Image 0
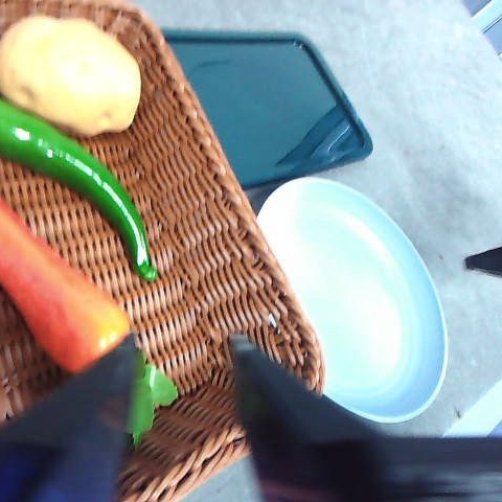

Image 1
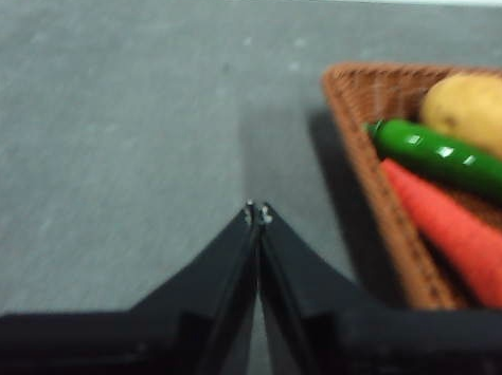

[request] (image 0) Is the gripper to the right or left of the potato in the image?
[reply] Right.
